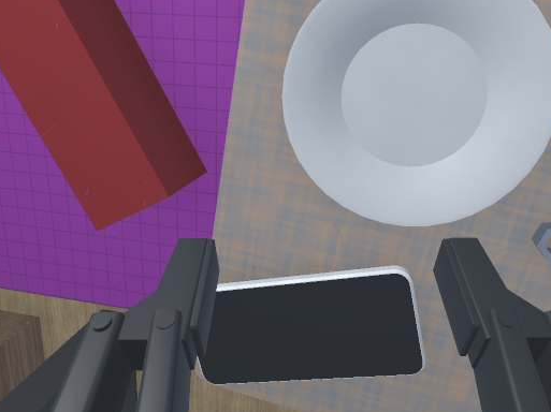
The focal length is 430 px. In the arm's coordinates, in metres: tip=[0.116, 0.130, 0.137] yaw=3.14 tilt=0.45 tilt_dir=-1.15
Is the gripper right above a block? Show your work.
Block: at (84, 85)
Spot straight below the gripper: (353, 161)
Offset right in the image ≈ -0.135 m
Offset up in the image ≈ 0.043 m
Image right, in the arm's axes = (cos(yaw), sin(yaw)) = (cos(3.14), sin(3.14)) = (-1.000, 0.002)
Image up, in the arm's axes = (-sin(yaw), cos(yaw)) = (-0.002, -1.000)
Move = offset right * image right + offset up * image up = -0.135 * (-1.000, 0.002) + 0.043 * (-0.002, -1.000) = (0.135, -0.043) m
Goal = tip + move = (0.116, 0.130) + (0.135, -0.043) = (0.251, 0.087) m
Distance to move = sqrt(0.135^2 + (-0.043)^2) = 0.142 m
Lined up (within 0.02 m)? 0.142 >= 0.02, so no
